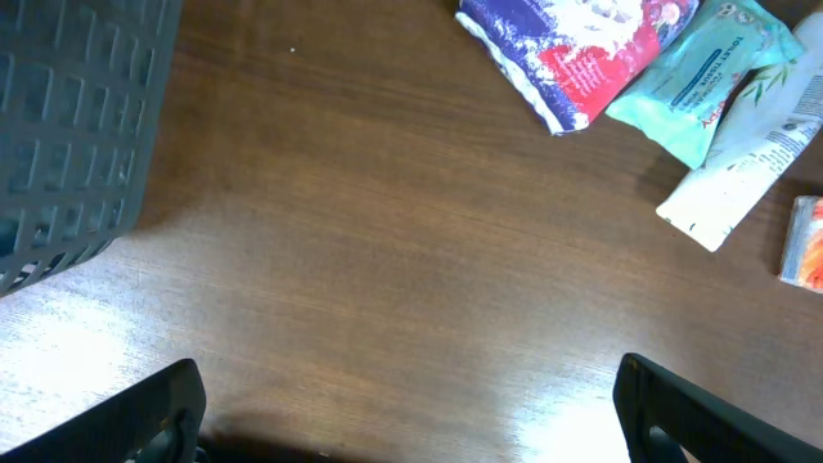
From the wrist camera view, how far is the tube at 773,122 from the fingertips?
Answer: 37.5cm.
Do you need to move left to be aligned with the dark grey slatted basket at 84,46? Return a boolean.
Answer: True
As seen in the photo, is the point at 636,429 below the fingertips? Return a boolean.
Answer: True.
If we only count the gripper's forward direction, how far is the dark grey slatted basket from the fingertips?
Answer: 17.9cm.
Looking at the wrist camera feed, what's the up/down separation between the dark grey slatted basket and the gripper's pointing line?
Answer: 6.4cm up.
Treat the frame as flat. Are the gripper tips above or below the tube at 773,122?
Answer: Below.
